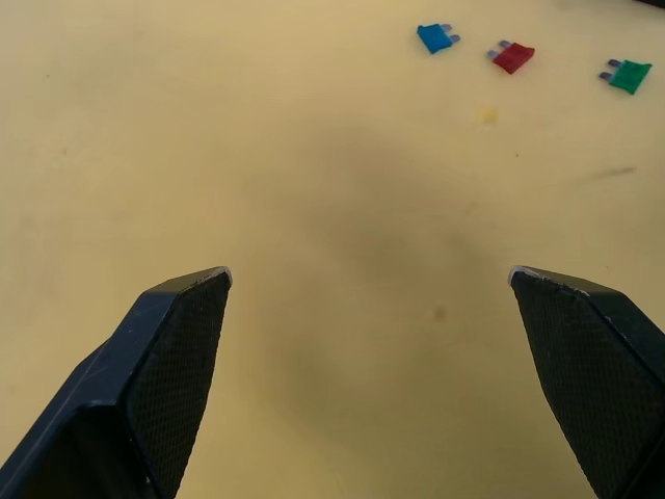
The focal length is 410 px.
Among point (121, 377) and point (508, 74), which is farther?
point (508, 74)

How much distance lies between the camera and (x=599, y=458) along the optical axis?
6.8 cm

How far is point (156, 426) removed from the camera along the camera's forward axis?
0.205 ft

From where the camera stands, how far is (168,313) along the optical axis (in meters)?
0.068

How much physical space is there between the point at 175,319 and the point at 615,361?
73 millimetres

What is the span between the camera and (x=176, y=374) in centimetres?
6.9

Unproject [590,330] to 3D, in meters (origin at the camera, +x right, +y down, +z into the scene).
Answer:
(0.046, 0.015, 0.071)

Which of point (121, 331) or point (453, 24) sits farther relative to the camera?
point (453, 24)

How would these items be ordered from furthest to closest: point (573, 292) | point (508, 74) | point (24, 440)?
point (508, 74)
point (573, 292)
point (24, 440)

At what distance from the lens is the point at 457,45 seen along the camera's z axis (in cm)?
20.8

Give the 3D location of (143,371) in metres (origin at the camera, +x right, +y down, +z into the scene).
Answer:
(-0.028, 0.019, 0.059)

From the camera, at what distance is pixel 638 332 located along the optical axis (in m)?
0.065

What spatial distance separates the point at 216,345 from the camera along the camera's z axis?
0.094 m

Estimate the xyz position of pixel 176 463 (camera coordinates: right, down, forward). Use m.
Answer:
(-0.027, 0.038, 0.069)

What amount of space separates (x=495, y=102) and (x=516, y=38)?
4.3cm

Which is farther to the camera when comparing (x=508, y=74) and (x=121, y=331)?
(x=508, y=74)

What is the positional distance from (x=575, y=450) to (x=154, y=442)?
7.5 cm

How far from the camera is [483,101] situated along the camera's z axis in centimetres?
19.3

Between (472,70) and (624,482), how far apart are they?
0.612 ft

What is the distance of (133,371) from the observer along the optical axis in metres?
0.058

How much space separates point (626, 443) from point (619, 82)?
0.183 meters

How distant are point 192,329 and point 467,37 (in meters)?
0.204

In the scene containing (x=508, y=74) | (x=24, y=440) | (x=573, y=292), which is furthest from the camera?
(x=508, y=74)
